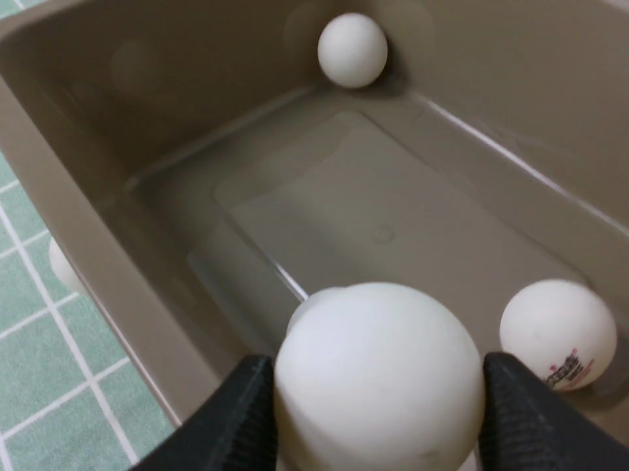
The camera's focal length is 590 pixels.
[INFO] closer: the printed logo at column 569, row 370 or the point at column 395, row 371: point at column 395, row 371
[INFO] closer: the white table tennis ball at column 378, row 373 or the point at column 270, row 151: white table tennis ball at column 378, row 373
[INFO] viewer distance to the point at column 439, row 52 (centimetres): 33
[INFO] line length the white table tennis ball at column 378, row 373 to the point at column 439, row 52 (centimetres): 27
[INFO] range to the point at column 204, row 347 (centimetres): 17
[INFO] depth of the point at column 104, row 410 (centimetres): 25
